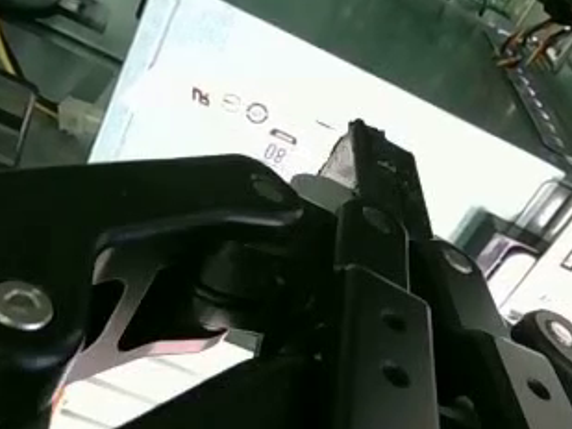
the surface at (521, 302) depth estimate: 23.2 centimetres
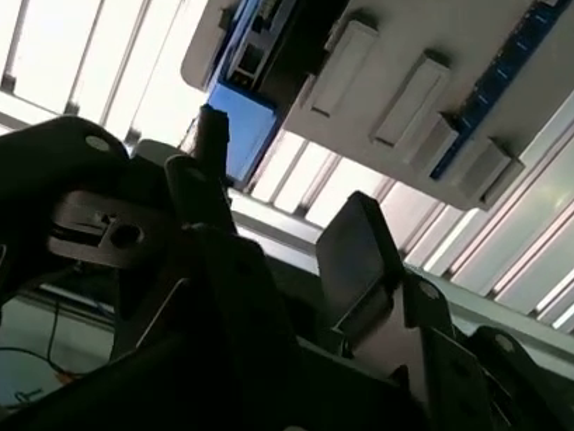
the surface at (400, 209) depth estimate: 37.3 centimetres
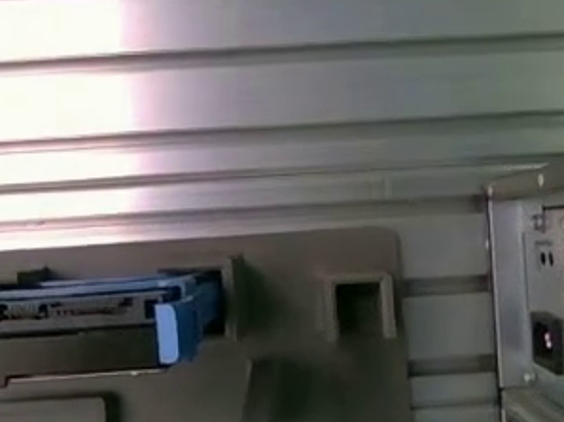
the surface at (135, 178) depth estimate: 37.2 centimetres
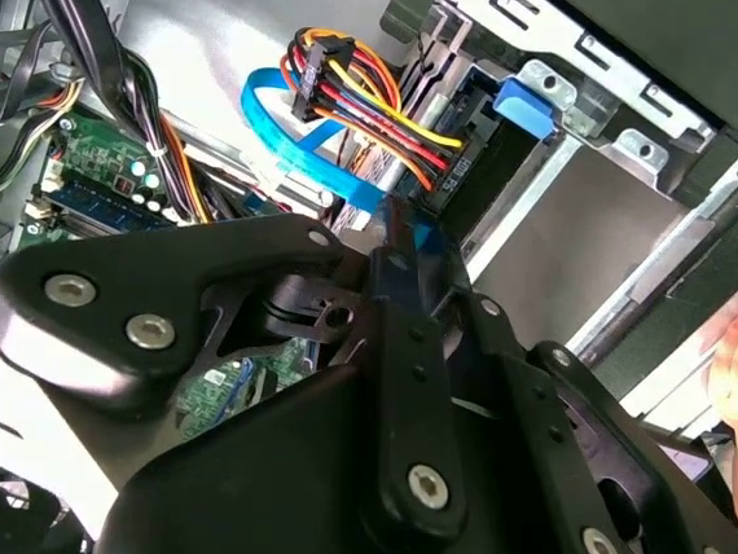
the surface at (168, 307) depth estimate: 7.7 centimetres
